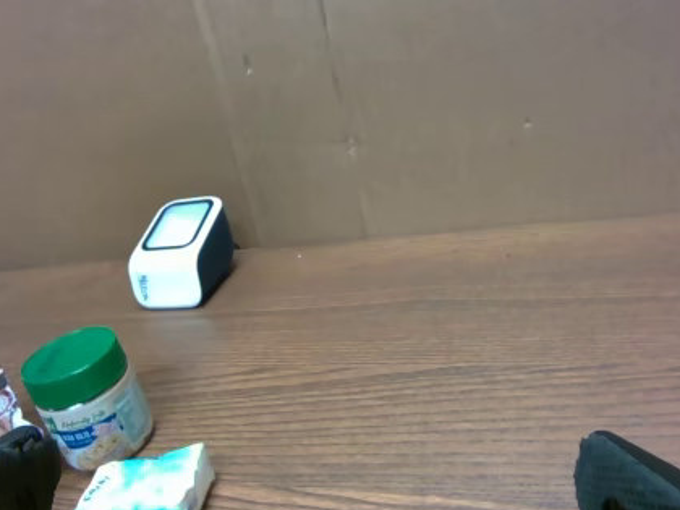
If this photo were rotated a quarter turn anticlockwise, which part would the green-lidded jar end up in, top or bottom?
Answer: bottom
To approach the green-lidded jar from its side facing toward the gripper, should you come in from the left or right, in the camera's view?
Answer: right
